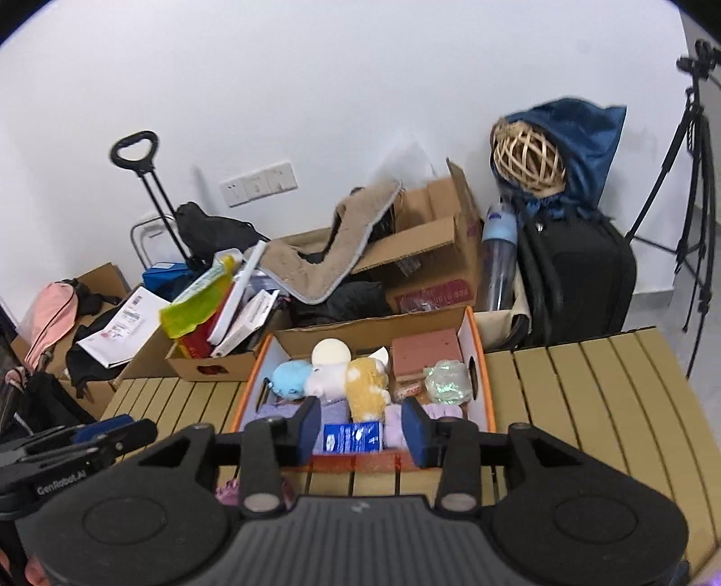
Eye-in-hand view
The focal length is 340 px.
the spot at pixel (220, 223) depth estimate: 0.847 metres.
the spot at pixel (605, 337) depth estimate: 0.444 metres.
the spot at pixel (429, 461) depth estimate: 0.092 metres.
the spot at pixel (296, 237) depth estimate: 1.025 metres.
